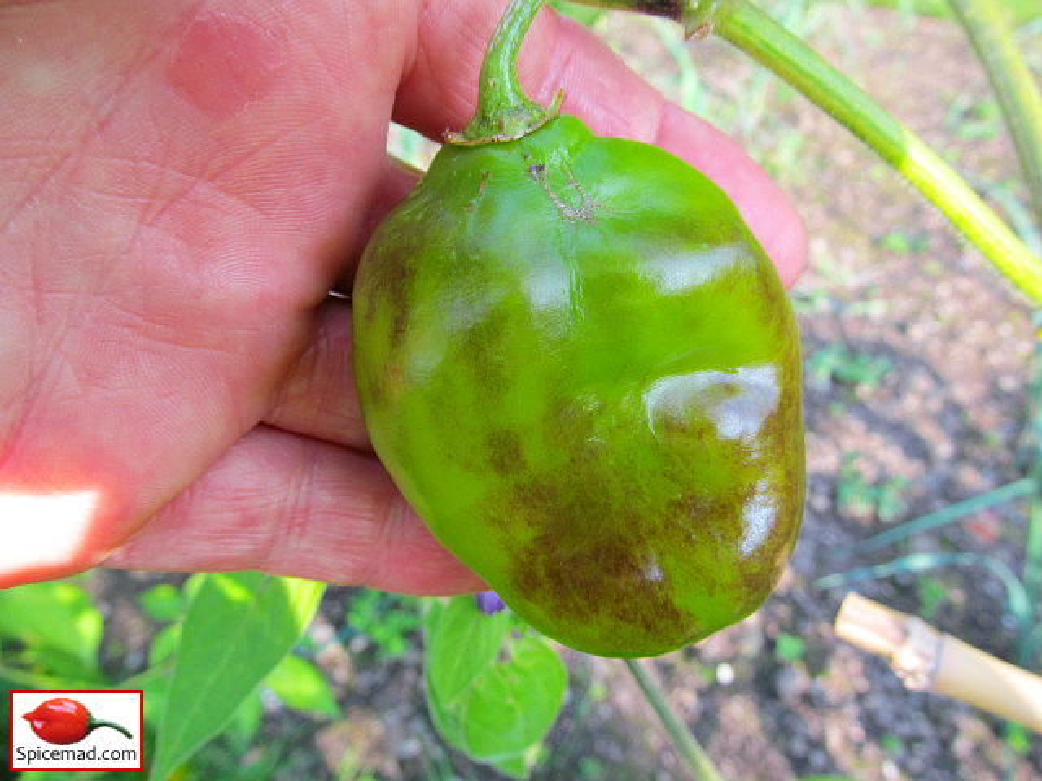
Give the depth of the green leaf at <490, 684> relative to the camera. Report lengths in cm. 29.7 centimeters.
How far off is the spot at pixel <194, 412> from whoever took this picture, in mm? 272 millimeters.
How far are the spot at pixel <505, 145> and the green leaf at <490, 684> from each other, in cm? 12.0 centimeters.
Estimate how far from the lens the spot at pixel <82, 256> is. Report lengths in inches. 10.3 inches.
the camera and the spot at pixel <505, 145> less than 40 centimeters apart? Yes.
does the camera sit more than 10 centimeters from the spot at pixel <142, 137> Yes.
